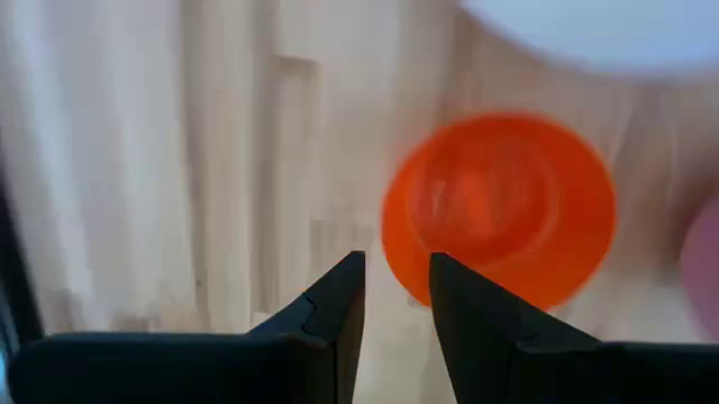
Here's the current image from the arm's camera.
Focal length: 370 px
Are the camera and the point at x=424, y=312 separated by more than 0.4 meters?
No

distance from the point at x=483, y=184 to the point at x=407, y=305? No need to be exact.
0.10 meters

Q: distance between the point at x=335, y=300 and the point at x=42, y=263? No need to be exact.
0.30 meters

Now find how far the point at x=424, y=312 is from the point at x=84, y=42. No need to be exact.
0.27 meters

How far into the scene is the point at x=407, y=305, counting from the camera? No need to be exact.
0.25 meters

